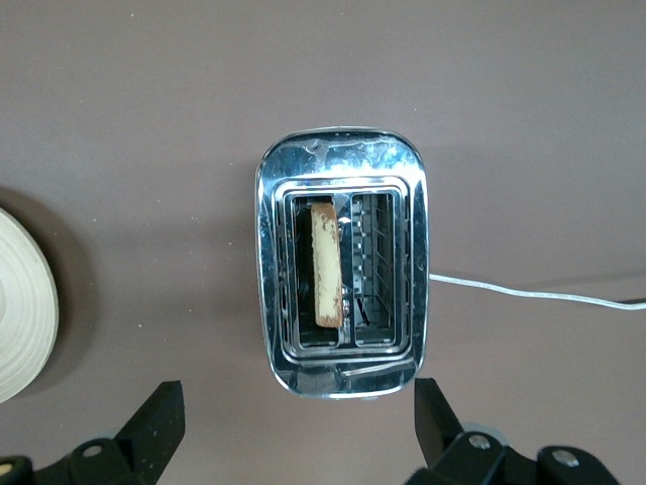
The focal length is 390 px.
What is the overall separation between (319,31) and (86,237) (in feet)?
1.331

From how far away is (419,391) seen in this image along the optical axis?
0.463ft

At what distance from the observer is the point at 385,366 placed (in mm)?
364

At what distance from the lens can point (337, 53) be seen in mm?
488

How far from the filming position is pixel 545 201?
1.715 ft

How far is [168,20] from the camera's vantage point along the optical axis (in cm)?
47.9

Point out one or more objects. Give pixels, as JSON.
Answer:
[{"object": "toaster", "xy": [340, 273]}]

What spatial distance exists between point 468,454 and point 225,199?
46.2 centimetres

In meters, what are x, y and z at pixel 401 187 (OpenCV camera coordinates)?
(0.066, -0.049, 0.339)

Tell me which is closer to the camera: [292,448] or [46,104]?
[46,104]

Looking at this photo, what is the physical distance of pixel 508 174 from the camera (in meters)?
0.516

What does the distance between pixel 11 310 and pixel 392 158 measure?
52.7cm

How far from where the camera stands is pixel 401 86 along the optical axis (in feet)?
1.628

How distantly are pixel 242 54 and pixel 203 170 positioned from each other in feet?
0.504

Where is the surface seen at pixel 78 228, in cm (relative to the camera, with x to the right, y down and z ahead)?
(-33.0, -2.0, 51.7)

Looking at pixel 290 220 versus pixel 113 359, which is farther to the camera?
pixel 113 359

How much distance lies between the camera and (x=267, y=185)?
1.100 feet
